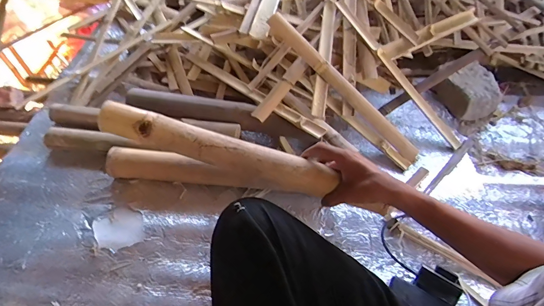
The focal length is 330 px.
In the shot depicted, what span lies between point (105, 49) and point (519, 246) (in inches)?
51.45

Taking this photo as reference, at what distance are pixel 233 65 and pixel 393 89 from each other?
18.73 inches

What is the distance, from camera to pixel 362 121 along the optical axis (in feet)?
2.919

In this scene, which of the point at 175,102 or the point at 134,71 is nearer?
the point at 175,102

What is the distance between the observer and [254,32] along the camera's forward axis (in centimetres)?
83.9

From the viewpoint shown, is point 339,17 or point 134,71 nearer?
point 339,17

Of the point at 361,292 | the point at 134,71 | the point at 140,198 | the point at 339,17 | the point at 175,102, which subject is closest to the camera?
the point at 361,292

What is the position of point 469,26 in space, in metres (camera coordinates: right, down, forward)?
(0.579, -0.371, 0.965)

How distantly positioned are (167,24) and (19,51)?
1.230 m

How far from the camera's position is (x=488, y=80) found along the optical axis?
3.201 ft

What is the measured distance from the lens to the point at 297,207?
2.477 feet

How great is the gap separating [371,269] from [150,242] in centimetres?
46.5

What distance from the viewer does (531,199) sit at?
792mm

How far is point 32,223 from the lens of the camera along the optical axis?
0.714m

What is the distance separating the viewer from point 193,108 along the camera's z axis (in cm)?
84.1

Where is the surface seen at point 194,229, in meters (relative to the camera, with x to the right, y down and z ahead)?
(-0.169, 0.166, 0.714)

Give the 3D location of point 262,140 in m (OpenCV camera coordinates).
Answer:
(-0.025, -0.035, 0.914)

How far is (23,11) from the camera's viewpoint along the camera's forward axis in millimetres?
1667

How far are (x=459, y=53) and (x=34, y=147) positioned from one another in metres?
1.316

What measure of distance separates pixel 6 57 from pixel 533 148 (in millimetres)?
2168

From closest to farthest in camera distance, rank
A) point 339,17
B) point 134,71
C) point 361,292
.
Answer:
point 361,292 < point 339,17 < point 134,71

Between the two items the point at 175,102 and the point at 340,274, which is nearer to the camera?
the point at 340,274

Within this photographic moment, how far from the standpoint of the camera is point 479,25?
96.3cm
